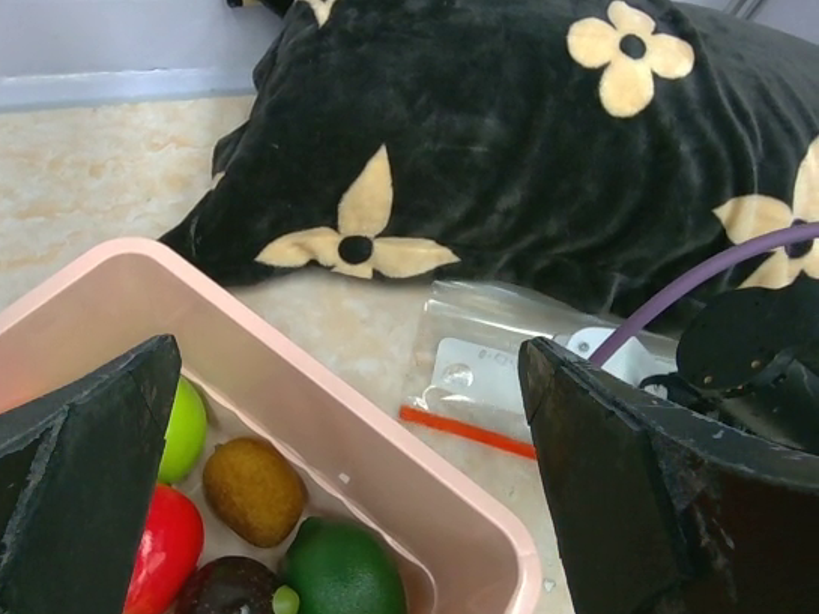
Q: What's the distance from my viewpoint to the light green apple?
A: 368 mm
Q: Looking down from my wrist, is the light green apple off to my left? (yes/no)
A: Yes
